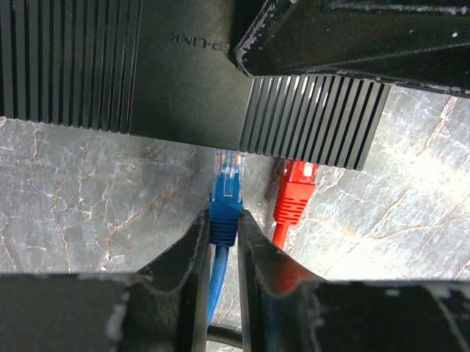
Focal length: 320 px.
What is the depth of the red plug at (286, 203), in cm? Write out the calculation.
Physical size ≈ 1.3 cm
Endpoints: (276, 201), (305, 207)
Apparent size = sqrt((305 - 276)^2 + (207 - 201)^2) = 30 px
Distance from the camera = focal length * physical size / apparent size = 320 * 1.3 / 30 = 13.9 cm
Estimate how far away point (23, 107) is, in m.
0.098
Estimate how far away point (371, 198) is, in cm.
16.3
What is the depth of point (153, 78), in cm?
10.2
